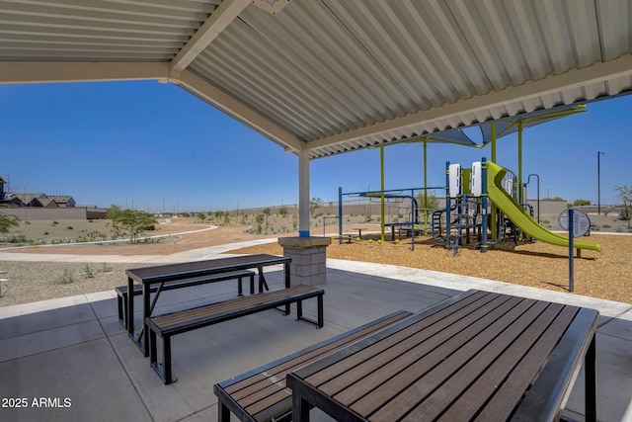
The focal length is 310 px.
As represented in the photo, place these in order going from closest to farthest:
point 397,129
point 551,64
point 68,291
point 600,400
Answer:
point 600,400, point 551,64, point 397,129, point 68,291

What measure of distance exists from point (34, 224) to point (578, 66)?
39941mm

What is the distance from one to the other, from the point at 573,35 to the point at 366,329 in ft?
10.0

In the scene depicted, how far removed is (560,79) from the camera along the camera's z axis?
10.1ft

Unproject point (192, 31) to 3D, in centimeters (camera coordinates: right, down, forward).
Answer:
(-133, -193, 332)

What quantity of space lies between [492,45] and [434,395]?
10.6 ft

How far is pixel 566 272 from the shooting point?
634 centimetres

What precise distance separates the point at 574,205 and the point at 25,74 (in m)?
56.8

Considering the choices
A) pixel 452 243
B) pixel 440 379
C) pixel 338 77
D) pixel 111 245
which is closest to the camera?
pixel 440 379

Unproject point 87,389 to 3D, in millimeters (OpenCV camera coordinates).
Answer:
(-1712, 1338, 2314)

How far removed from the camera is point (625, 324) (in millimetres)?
3494

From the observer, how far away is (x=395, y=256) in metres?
8.70

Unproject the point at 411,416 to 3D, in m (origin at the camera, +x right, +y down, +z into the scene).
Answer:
(0.31, 0.68, 1.02)

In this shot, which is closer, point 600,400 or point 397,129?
point 600,400

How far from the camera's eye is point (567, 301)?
14.3ft

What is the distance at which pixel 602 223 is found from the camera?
2305cm

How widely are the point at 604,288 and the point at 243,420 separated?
20.6ft

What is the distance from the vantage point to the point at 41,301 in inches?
182

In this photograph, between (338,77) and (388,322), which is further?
(338,77)

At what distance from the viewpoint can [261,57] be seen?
3734 mm

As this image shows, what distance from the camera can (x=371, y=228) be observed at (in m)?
20.5

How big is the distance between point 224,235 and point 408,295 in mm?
15675

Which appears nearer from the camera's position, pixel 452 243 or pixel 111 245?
pixel 452 243
